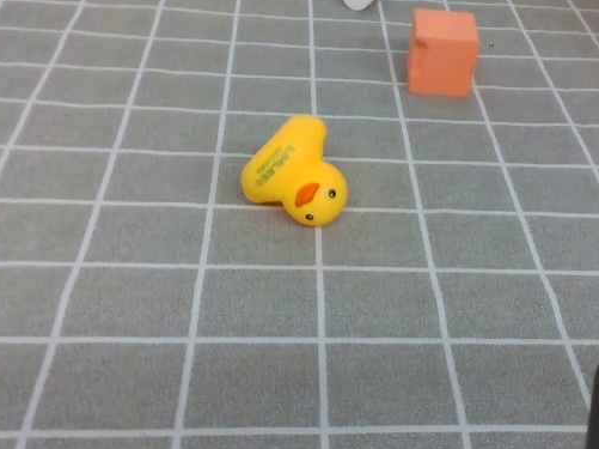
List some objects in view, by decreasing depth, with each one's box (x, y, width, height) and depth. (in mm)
1. orange block: [408, 8, 71, 89], 409 mm
2. yellow rubber duck: [240, 115, 108, 111], 309 mm

